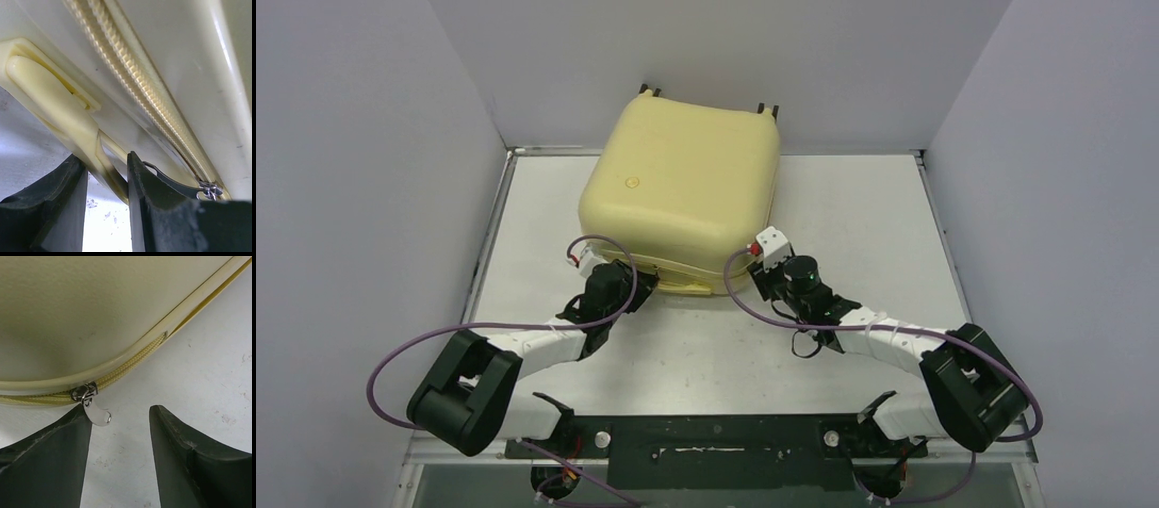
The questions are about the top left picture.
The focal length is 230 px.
**Question:** how far left or right do the fingers have to go to be in line with the cream carry handle at 49,100
No need to be exact. Spell it out.
**Answer:** Two centimetres left

